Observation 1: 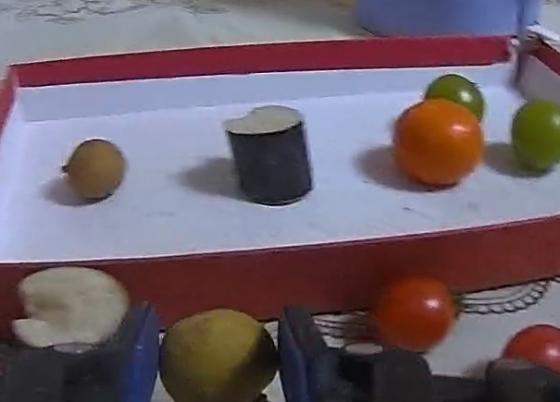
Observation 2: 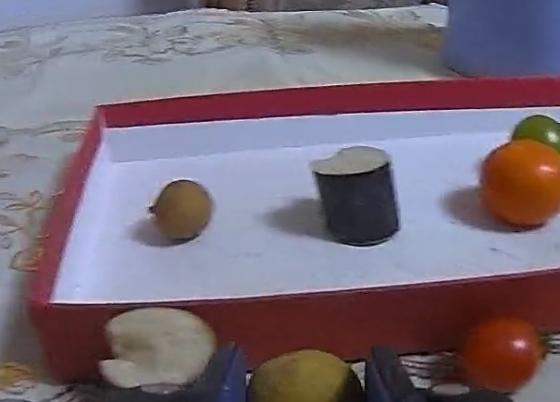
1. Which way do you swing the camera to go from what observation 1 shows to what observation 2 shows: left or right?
left
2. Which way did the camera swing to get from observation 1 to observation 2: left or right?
left
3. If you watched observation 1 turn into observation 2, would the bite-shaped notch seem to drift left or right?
right
